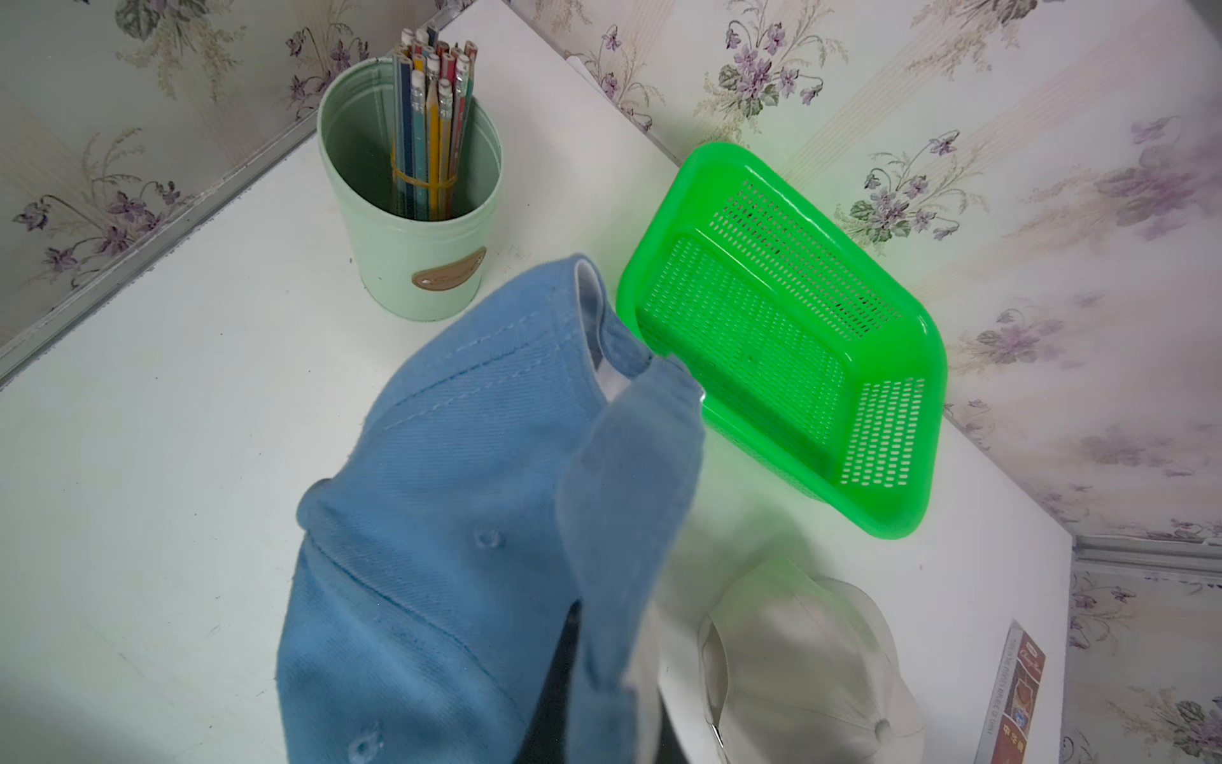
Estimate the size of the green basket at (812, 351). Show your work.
True size ≈ 37.2 cm
Edges: (653, 219), (933, 464)
Apparent size = √((933 - 653)² + (464 - 219)²) = 372 px
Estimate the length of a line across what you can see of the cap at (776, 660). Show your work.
True size ≈ 16.0 cm
Edges: (701, 660), (897, 660)
Apparent size = 897 - 701 = 196 px
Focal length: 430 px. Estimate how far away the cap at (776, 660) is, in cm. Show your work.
Distance = focal length · true size / apparent size = 430 · 16.0 / 196 = 35.1 cm
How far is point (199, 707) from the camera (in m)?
0.283
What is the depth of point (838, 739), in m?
0.316
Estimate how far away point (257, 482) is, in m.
0.319
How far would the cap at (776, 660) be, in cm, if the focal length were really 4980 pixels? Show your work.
Distance = focal length · true size / apparent size = 4980 · 16.0 / 196 = 406.5 cm
